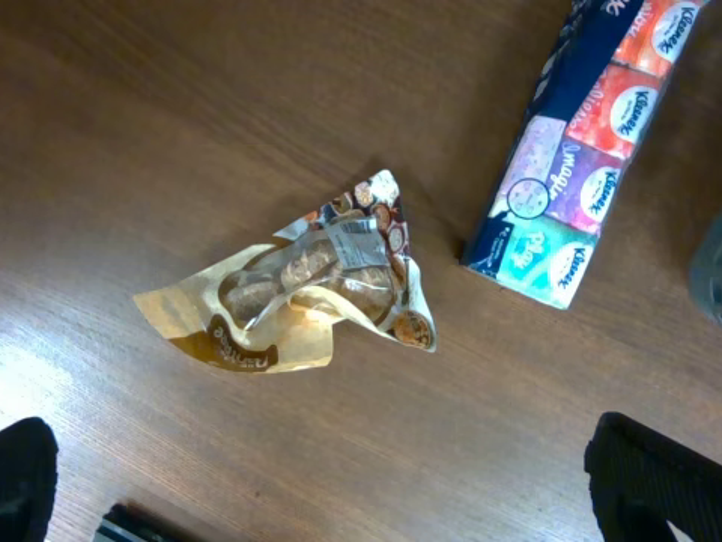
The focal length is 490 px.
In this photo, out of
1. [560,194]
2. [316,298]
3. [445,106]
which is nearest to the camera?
[560,194]

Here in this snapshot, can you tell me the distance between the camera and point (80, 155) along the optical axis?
1.286 ft

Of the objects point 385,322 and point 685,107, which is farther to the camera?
point 685,107

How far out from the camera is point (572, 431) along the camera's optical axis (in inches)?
15.48

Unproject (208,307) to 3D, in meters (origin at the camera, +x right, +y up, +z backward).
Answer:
(-0.117, -0.028, -0.369)

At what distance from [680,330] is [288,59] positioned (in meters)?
0.372

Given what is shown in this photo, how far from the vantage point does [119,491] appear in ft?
1.345

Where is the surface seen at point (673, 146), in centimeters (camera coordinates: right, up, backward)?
(23.7, 9.4, -37.7)

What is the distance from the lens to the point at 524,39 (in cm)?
37.5

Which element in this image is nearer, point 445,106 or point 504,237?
point 504,237

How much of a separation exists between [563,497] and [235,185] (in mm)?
364

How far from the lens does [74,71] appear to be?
38.8 centimetres

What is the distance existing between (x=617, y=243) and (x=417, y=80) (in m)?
0.199

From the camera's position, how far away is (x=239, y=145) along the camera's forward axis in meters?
0.387

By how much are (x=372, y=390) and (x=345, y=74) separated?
252 mm

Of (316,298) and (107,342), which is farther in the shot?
(107,342)

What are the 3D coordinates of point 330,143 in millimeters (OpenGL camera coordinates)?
(-25, 100, -385)

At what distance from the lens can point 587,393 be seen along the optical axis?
391mm

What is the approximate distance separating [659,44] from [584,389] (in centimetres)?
25.0

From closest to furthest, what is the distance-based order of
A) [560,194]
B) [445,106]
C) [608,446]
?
1. [608,446]
2. [560,194]
3. [445,106]

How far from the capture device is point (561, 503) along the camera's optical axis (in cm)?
39.7

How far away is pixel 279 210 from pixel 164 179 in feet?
0.319

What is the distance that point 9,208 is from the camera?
1.303ft
